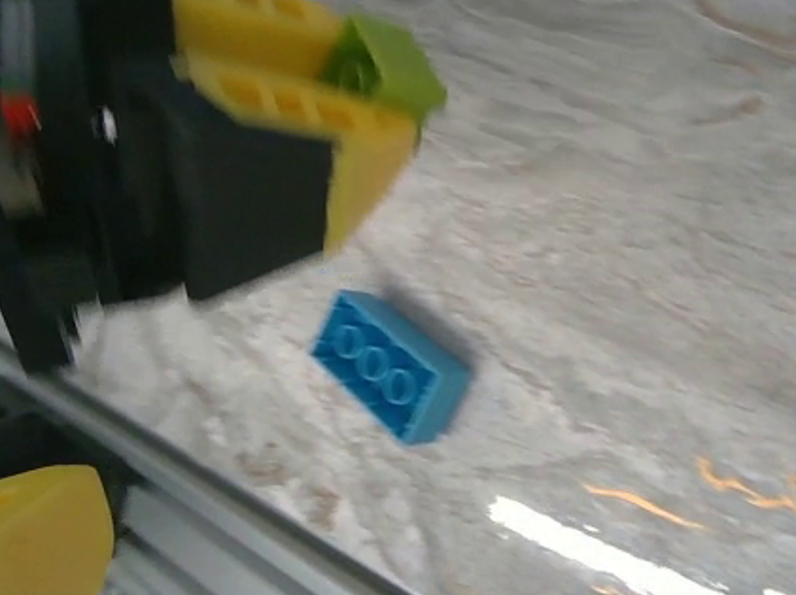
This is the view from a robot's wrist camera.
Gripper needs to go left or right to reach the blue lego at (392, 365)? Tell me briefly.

Left, as far as I can tell.

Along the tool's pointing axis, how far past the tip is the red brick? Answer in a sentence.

I can't spot any red brick.

